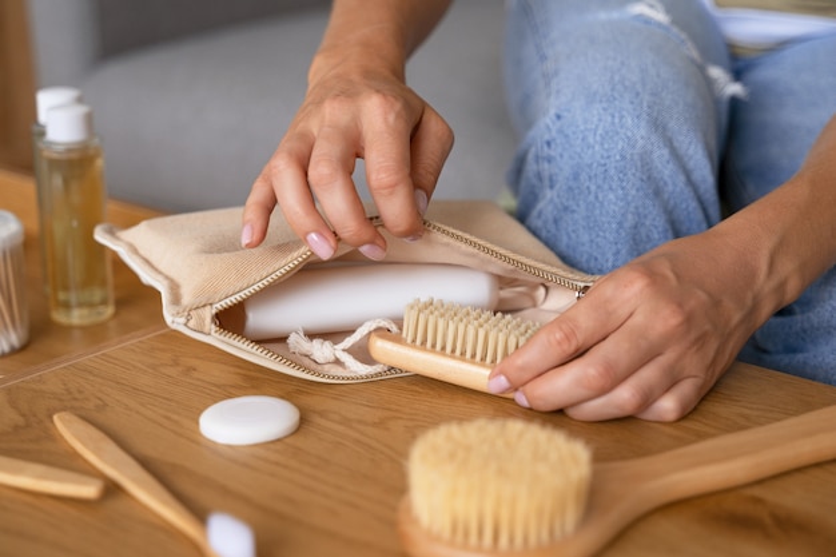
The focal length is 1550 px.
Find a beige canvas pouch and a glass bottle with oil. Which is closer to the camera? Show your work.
Beige canvas pouch: at (241, 273), depth ≈ 76.9 cm
Glass bottle with oil: at (74, 217), depth ≈ 96.1 cm
Compare the depths: 76.9 < 96.1
Closer to the camera: beige canvas pouch
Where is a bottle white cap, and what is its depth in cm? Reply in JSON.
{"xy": [70, 123], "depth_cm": 91.9}
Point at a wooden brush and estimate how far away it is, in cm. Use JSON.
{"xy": [450, 342], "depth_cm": 75.1}
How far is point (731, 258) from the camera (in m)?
0.762
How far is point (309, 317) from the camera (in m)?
0.796
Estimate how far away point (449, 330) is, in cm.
74.8
